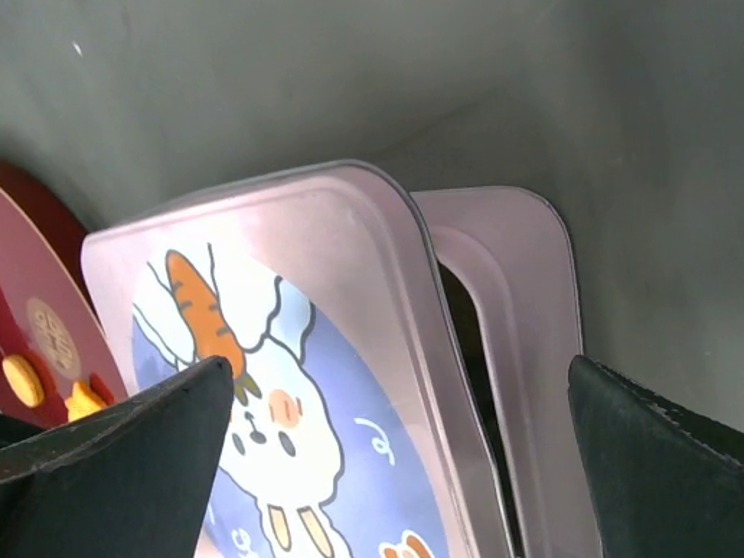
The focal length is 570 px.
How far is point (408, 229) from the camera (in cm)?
12.7
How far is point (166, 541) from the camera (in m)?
0.106
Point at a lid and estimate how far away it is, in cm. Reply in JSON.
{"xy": [353, 516], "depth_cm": 17.4}
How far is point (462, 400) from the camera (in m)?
0.134
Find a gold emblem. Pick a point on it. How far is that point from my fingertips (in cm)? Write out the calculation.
Where the fingertips would meet: at (399, 366), depth ≈ 14.9 cm
Gold emblem: at (49, 332), depth ≈ 43.2 cm
Ahead = object depth − fingertip depth = 43.2 − 14.9 = 28.3 cm
Right of the fingertips ≈ -27.7 cm
Down from the fingertips ≈ 1.3 cm
Distance = √(ahead² + right² + down²) = √(28.3² + (-27.7)² + 1.3²) = 39.6 cm
